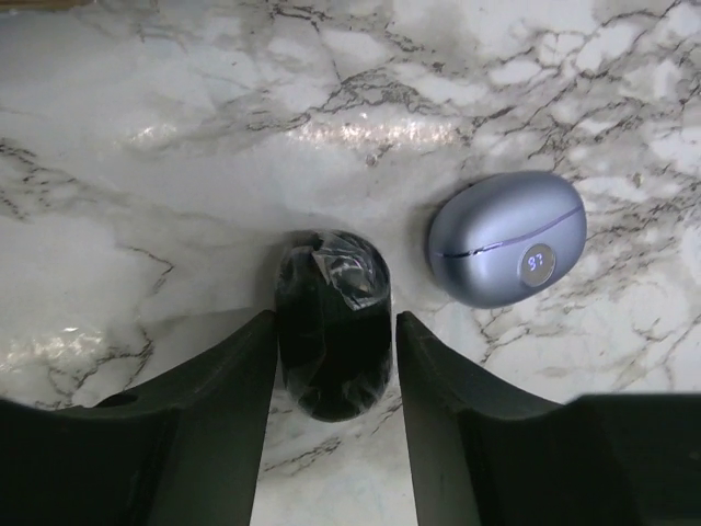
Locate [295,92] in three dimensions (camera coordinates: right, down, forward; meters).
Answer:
(-0.019, -0.057, 0.140)

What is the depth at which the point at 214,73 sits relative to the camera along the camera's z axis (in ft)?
0.428

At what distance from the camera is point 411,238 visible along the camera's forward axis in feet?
0.544

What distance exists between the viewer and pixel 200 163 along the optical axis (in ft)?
0.441

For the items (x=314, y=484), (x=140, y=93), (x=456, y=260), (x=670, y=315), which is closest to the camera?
(x=140, y=93)

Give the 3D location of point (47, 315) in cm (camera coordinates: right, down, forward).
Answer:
(-9.2, 1.4, 12.8)

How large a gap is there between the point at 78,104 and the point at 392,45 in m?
0.100

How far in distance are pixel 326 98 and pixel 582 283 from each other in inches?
5.77

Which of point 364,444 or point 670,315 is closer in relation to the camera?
point 364,444

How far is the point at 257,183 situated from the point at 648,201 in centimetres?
18.8

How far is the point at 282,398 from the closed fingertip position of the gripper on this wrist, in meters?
0.038

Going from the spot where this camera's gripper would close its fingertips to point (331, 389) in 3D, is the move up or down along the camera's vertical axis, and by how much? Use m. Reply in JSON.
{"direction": "down", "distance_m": 0.019}

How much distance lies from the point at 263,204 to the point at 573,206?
0.112 metres

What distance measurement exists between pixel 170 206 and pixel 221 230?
0.057 ft

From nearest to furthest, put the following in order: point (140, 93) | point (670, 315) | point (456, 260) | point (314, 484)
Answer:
point (140, 93) < point (456, 260) < point (314, 484) < point (670, 315)

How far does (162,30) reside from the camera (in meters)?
0.123

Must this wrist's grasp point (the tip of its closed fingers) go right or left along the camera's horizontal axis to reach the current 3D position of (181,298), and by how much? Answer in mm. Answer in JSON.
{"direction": "left", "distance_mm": 50}

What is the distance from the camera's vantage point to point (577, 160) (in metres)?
0.187

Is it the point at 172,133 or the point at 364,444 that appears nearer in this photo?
the point at 172,133

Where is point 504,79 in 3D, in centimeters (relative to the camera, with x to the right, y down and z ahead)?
(5.9, -7.3, 16.6)

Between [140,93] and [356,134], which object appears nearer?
[140,93]

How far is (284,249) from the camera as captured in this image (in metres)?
0.149

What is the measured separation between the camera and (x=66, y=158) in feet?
0.399

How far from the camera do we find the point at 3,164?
0.117 m

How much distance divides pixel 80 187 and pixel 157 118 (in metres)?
0.030

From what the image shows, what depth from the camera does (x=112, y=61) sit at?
12.1cm

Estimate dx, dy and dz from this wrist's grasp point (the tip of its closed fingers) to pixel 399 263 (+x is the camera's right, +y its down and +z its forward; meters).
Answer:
(0.024, -0.021, 0.017)
